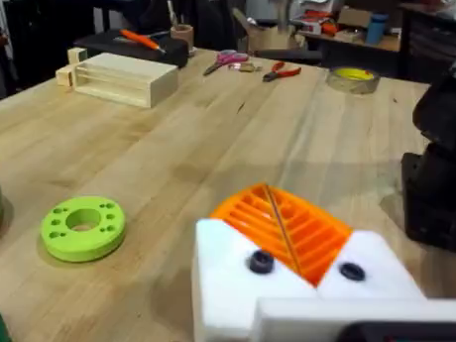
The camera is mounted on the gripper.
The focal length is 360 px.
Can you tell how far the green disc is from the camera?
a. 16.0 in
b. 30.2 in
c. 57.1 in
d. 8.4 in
a
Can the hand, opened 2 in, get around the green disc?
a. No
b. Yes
a
